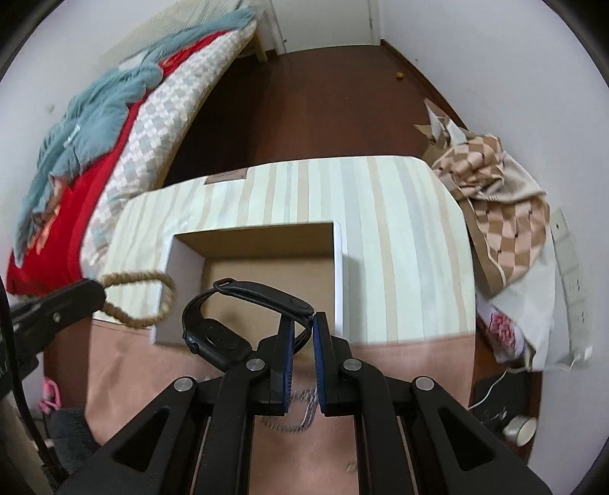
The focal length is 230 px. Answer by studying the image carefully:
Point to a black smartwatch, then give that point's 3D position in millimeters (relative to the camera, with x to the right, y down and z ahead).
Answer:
(221, 337), at (-52, 50, 137)

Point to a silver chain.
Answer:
(309,413)

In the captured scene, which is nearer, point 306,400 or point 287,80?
point 306,400

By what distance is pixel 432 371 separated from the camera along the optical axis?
0.19 meters

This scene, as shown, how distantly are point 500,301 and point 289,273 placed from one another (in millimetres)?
566

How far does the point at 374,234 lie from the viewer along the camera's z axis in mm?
258

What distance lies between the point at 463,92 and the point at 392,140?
45.5 cm

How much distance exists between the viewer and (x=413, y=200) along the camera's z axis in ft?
0.86

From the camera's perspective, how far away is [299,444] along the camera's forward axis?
0.618 feet

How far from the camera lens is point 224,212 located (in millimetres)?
308

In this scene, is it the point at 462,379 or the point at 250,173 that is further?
the point at 250,173

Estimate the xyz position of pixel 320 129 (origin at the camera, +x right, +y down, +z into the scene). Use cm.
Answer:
(7.8, -59.4, 96.4)

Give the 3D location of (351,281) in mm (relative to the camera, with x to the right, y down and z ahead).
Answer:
(50, 24, 244)

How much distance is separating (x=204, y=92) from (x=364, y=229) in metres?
0.78

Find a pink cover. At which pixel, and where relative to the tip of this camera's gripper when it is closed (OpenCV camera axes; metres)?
(428, 359), offset (0.126, 0.066, 0.069)

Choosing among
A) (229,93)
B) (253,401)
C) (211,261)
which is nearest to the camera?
(253,401)

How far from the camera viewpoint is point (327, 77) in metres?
1.17

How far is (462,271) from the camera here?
22.6 cm

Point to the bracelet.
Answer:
(137, 301)

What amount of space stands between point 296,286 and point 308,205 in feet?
0.34

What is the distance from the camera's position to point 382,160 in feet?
0.96
